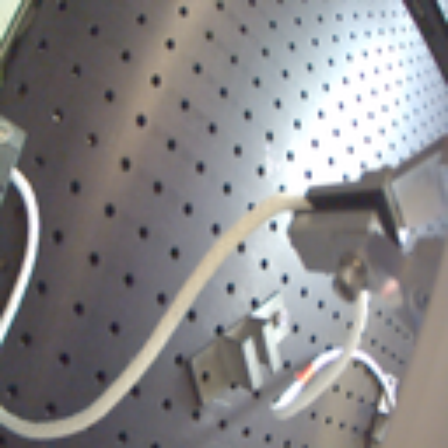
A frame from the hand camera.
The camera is 22 cm above the table.
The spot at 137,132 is 0 cm above the table.
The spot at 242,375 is 2 cm above the table.
